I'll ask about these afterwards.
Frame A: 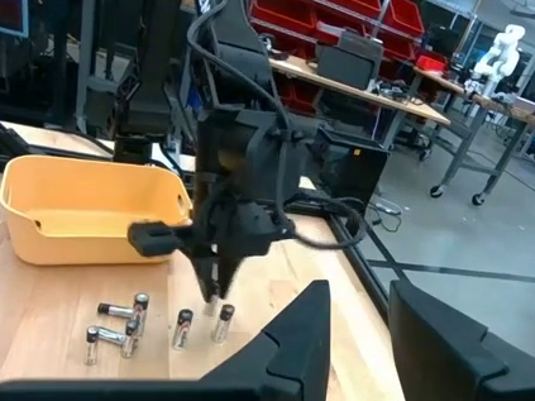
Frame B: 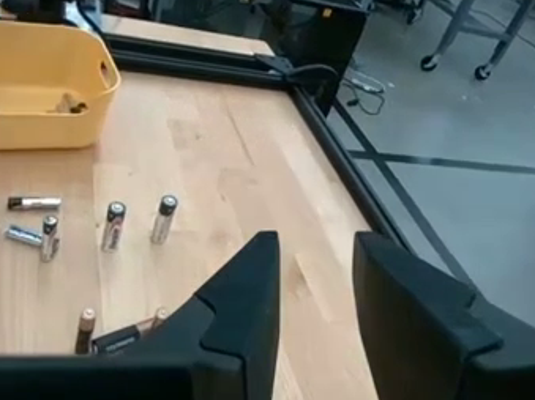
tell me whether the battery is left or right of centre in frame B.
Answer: left
